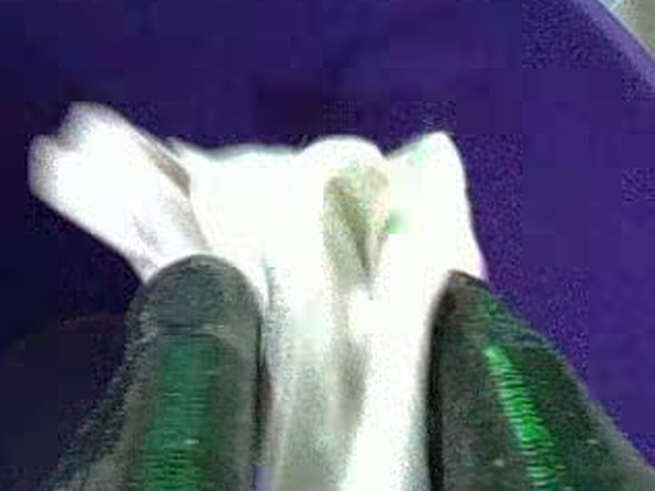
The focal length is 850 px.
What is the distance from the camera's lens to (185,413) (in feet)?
0.22

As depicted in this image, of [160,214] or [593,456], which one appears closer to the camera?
[593,456]

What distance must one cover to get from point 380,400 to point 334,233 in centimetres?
2.3

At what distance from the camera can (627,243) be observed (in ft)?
0.91

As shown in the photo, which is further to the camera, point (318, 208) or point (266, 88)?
point (266, 88)

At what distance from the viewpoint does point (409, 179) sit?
10.6 cm

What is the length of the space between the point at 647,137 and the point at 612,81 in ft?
0.07

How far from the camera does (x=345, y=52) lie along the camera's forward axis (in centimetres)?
30.1

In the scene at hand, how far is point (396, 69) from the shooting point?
303 mm

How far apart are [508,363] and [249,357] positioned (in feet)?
0.07

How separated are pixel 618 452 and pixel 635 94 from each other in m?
0.22

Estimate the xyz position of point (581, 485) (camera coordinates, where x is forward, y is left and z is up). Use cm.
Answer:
(6.5, -1.9, -1.8)

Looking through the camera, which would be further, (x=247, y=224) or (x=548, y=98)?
(x=548, y=98)

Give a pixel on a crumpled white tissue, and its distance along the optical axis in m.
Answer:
[307, 224], 0.098 m

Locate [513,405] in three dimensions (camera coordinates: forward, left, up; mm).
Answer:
(71, -15, -13)

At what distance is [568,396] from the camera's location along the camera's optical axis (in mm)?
73

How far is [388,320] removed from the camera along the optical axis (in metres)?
0.09

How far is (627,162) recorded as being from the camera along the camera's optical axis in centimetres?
27.5
